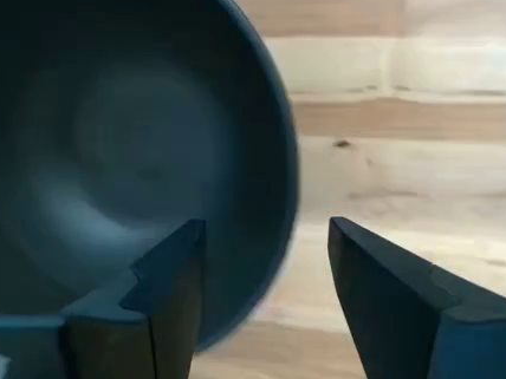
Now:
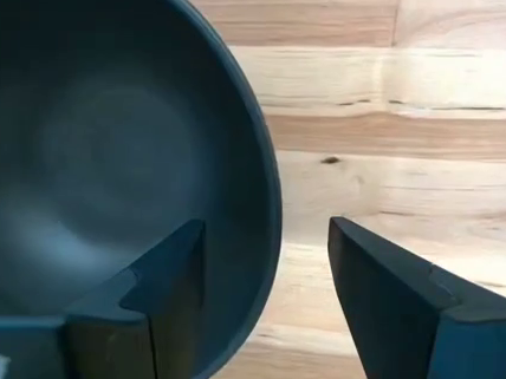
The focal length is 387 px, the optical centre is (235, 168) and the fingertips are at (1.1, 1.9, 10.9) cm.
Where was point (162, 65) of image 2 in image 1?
[186, 53]
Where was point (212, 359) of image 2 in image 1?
[217, 329]
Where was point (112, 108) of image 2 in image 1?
[138, 94]
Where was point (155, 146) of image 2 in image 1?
[177, 131]
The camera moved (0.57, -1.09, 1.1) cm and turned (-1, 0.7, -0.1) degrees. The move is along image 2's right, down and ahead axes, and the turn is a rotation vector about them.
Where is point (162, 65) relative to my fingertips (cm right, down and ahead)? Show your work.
In image 1: (186, 53)
Lens distortion: small
Corrected for the turn = (186, 53) rotated by (1, -0.7, 0.1) degrees = (181, 45)
Parallax in y = 45 - 65 = -20 px
Pixels from centre = 45 - 168 = -123 px
Depth = (focal length × move down - pixels from centre × move ahead) / parallax = (387 × (-1.09) - (-123) × 1.1) / (-20) = (-421.83 - (-135.3)) / (-20) = -286.53 / (-20) = 14.3 cm
Right of the camera = (x - centre x) × depth / focal length = (162 - 235) × 14.3 / 387 = -2.7 cm
Down from the camera = (y - centre y) × depth / focal length = (65 - 168) × 14.3 / 387 = -3.8 cm
Offset = (right, down, depth) - fingertips = (-2.7, -3.8, 14.3) - (1.1, 1.9, 10.9) = (-3.8, -5.7, 3.4) cm
If I closed now, would that point be between the fingertips? no
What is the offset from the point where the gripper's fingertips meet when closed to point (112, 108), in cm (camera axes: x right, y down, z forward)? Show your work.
In image 1: (138, 94)
Lens distortion: small
Corrected for the turn = (138, 94) rotated by (1, -0.7, 0.1) degrees = (133, 87)
Parallax in x = 133 - 112 = 21 px
Pixels from centre = 133 - 235 = -102 px
Depth = (focal length × move right - pixels from centre × move ahead) / parallax = (387 × 0.57 - (-102) × 1.1) / 21 = (220.59 - (-112.2)) / 21 = 332.79 / 21 = 15.8 cm
Right of the camera = (x - centre x) × depth / focal length = (112 - 235) × 15.8 / 387 = -5.0 cm
Down from the camera = (y - centre y) × depth / focal length = (108 - 168) × 15.8 / 387 = -2.4 cm
Offset = (right, down, depth) - fingertips = (-5.0, -2.4, 15.8) - (1.1, 1.9, 10.9) = (-6.1, -4.3, 4.9) cm
If I closed now, would that point be between the fingertips? no
